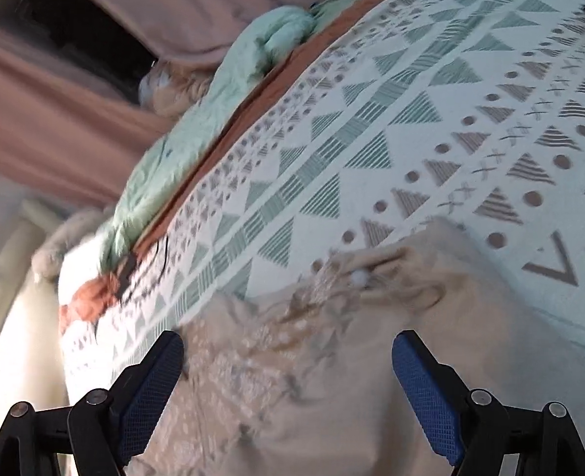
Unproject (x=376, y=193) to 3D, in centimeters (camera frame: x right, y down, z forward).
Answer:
(8.8, -4.7, 31.0)

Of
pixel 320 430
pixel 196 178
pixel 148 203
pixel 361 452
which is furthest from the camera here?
pixel 148 203

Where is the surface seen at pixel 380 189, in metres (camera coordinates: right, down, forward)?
(0.093, -0.052, 0.308)

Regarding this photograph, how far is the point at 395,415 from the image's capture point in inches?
6.55

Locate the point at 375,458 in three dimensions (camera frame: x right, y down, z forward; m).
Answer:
(0.056, 0.144, 0.155)

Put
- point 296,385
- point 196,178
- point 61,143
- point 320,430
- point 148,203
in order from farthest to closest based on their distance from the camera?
point 61,143, point 148,203, point 196,178, point 296,385, point 320,430

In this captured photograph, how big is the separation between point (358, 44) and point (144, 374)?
0.65m

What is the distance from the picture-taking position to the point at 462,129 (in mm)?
263

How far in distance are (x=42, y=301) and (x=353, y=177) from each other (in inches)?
57.88

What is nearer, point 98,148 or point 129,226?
point 129,226

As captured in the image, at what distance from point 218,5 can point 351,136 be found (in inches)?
46.32

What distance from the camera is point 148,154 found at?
1221 mm

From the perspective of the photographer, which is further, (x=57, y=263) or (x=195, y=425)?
(x=57, y=263)

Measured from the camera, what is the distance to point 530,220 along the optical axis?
0.17 meters

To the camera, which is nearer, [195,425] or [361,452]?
[361,452]

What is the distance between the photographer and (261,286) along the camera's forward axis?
35.5 centimetres

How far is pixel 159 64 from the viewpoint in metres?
1.25

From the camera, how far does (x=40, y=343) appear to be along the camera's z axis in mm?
896

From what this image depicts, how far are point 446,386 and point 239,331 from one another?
0.28 meters

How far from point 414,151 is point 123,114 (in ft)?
4.69

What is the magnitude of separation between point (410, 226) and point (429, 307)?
0.282 ft

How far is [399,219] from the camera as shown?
27.1 cm

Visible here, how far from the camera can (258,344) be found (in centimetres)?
29.9
